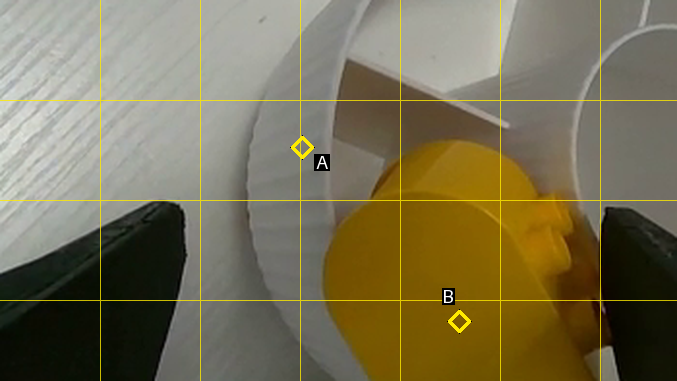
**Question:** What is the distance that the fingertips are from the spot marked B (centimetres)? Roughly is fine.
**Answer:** 3 centimetres

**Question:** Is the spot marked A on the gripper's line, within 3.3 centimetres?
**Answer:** yep

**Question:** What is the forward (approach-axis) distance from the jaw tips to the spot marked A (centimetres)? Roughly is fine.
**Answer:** 2 centimetres

